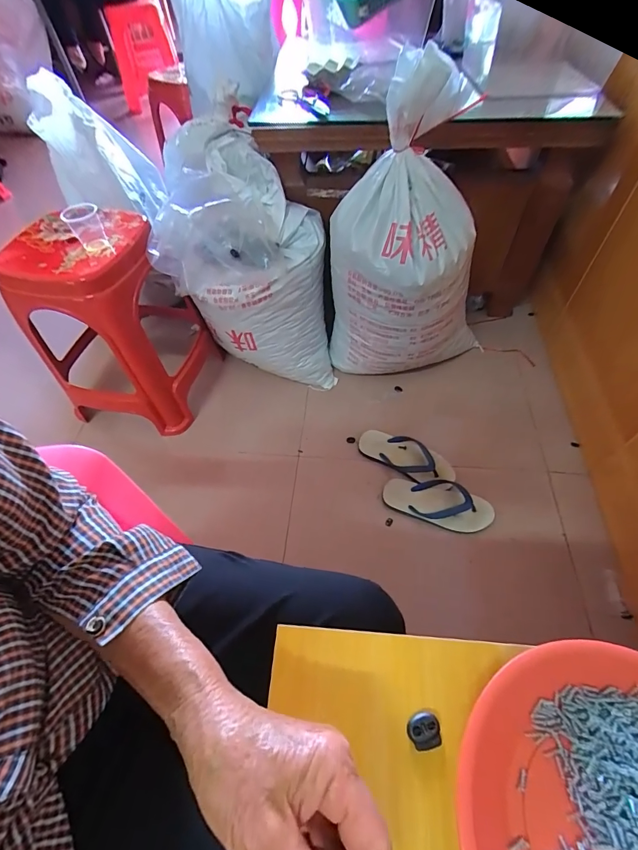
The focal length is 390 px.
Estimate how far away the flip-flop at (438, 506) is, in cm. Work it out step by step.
Edges: (386, 482), (493, 521)
Physical size ≈ 25.6 cm
Apparent size = sqrt((493 - 386)^2 + (521 - 482)^2) = 114 px
Depth = focal length * physical size / apparent size = 390 * 25.6 / 114 = 87.6 cm
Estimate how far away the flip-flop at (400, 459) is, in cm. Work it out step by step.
Edges: (362, 433), (454, 480)
Physical size ≈ 25.2 cm
Apparent size = sqrt((454 - 362)^2 + (480 - 433)^2) = 103 px
Depth = focal length * physical size / apparent size = 390 * 25.2 / 103 = 95.4 cm
